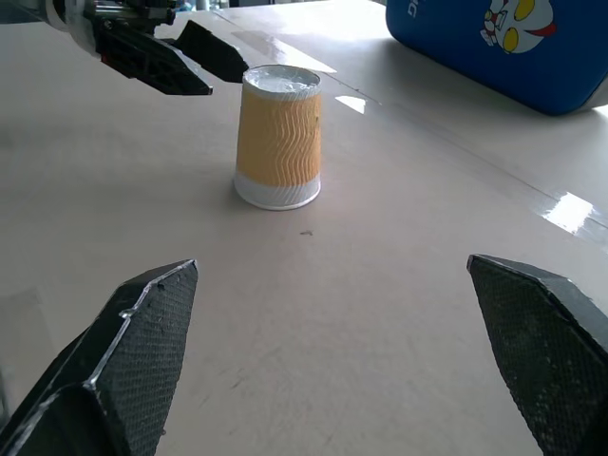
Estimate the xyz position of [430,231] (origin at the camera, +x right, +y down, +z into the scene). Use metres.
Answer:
(0.095, 0.002, 0.273)

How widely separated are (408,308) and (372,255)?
0.148 ft

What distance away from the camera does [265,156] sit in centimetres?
26.5

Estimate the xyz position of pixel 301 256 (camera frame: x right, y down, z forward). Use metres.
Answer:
(0.001, 0.019, 0.247)

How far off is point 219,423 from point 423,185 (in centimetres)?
23.9

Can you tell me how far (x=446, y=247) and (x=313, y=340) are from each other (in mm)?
122

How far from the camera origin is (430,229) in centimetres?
27.4

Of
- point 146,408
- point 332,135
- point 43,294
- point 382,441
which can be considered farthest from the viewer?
point 332,135

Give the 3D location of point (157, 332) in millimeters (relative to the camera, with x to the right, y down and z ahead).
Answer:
(-29, 21, 75)

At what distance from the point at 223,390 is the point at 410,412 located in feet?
0.293

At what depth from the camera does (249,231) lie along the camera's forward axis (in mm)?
262

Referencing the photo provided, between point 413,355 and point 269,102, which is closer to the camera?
point 413,355

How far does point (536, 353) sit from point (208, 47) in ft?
1.096

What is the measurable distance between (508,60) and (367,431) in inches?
18.96

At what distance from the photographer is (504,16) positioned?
1.474 ft

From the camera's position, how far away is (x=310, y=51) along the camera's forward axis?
546mm

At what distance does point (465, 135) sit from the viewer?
39.1cm

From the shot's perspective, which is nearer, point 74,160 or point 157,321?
point 157,321

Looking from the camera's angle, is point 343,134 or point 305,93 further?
point 343,134

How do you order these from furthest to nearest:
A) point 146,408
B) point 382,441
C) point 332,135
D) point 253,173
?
1. point 332,135
2. point 253,173
3. point 382,441
4. point 146,408

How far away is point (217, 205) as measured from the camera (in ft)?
0.922

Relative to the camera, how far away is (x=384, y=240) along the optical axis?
0.862 feet

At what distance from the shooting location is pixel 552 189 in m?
0.327
